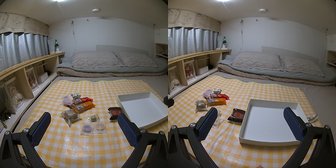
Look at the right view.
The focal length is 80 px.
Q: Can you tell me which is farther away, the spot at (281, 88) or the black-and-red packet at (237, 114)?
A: spot at (281, 88)
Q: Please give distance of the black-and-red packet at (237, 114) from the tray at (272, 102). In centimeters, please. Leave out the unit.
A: 22.9
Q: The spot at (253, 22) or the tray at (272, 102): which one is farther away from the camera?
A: spot at (253, 22)
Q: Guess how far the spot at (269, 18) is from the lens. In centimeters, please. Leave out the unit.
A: 106.0
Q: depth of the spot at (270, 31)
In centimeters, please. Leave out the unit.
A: 116.9
